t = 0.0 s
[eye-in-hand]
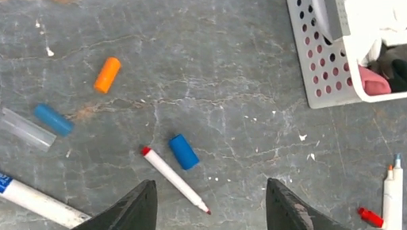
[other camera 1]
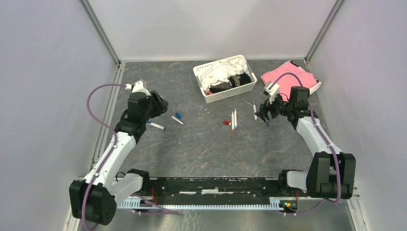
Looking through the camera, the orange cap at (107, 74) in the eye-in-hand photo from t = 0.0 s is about 12 inches away.
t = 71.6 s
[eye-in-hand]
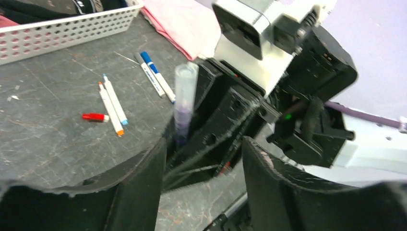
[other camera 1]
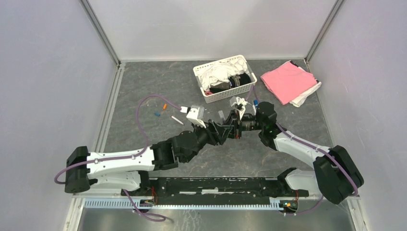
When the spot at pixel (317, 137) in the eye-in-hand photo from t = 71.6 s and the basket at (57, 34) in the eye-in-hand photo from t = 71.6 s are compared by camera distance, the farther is the basket at (57, 34) in the eye-in-hand photo from t = 71.6 s.
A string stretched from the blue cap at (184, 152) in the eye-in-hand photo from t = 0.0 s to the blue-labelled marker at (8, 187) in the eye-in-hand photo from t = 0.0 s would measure 6 inches.
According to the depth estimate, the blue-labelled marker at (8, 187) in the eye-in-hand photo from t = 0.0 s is 10 inches from the camera.
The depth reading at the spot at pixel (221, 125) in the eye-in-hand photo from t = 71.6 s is 6 inches.
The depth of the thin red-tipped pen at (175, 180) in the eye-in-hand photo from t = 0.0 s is 12 inches.
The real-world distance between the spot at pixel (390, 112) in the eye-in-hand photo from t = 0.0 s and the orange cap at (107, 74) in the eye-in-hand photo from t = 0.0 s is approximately 14 inches.
